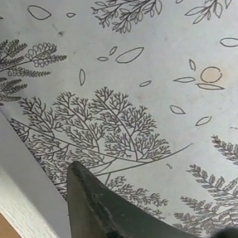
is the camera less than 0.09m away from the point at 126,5 no
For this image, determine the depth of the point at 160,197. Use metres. 0.189m
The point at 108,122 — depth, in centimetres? 16.3cm
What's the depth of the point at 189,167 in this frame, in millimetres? 177mm
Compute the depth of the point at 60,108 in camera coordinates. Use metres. 0.158m
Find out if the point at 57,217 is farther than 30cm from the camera no
